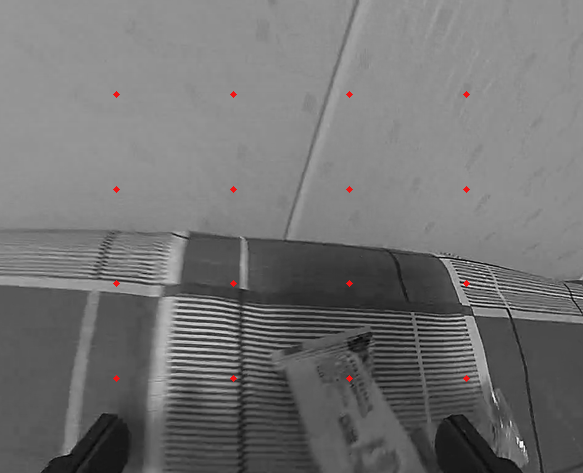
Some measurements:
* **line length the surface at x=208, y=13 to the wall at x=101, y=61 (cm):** 6.1
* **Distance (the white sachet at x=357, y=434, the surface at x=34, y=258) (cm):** 19.7
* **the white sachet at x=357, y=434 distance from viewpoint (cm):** 14.5
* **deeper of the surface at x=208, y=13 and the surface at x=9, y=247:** surface at x=9, y=247
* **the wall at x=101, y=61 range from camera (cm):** 16.7
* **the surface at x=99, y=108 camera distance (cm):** 18.7
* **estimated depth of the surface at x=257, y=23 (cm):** 16.6
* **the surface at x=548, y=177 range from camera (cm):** 25.0
